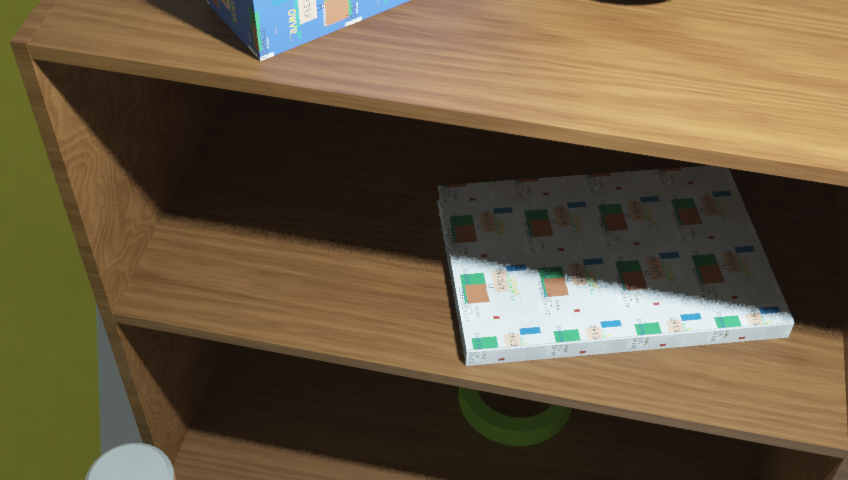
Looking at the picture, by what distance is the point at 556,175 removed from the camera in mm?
864

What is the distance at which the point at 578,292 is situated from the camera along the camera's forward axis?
76.5cm

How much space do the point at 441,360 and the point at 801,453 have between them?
292 millimetres

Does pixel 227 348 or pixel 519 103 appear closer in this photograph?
pixel 519 103

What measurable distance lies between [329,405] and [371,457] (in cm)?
6.6

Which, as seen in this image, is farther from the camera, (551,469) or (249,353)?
(249,353)

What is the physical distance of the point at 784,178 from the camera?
866mm

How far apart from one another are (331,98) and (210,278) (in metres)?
0.26

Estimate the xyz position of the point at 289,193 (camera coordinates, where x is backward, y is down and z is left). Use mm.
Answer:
(-847, -36, 103)

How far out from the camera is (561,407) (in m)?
0.97

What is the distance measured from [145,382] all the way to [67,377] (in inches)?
47.52

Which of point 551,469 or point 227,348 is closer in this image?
point 551,469

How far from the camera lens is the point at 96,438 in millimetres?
1894

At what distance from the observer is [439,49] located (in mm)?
594

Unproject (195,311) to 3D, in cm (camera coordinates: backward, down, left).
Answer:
(-77.0, 5.0, 15.9)

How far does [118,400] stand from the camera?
100.9cm

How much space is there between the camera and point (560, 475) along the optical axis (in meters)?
0.95
